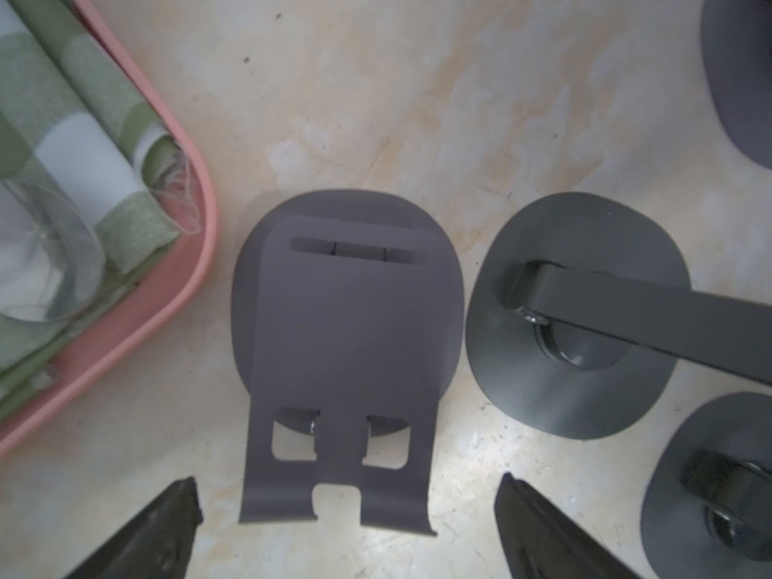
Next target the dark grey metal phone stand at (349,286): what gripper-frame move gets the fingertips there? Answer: 3 mm to the right, 50 mm up and 25 mm forward
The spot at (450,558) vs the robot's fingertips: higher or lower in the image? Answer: lower
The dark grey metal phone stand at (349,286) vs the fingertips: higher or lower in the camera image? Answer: higher
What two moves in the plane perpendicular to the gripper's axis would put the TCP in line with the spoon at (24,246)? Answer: 88 mm to the left and 61 mm up
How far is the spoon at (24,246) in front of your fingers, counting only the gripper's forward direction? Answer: 26 mm
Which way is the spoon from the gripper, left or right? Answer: left
